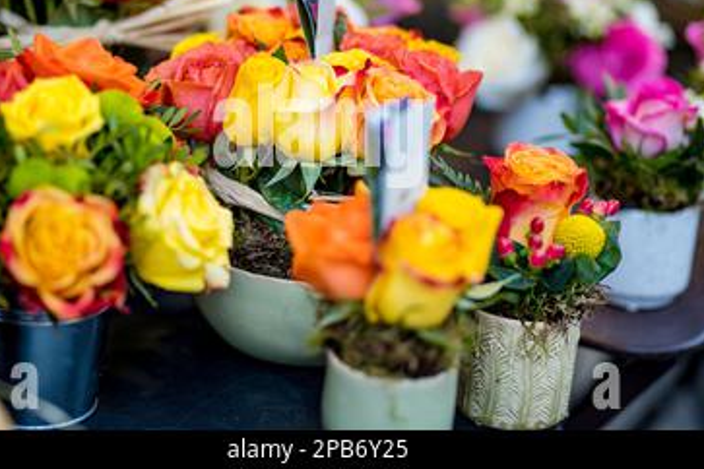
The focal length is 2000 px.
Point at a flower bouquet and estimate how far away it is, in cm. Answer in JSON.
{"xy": [293, 144], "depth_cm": 136.0}
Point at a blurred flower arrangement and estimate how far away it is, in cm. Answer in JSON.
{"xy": [557, 24], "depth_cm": 218.0}
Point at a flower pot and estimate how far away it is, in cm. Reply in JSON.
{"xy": [386, 400], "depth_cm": 126.3}
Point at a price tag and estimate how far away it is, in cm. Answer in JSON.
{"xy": [398, 157], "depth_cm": 125.4}
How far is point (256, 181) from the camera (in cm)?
142.3
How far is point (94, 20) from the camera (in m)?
1.633
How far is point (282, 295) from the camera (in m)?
1.412
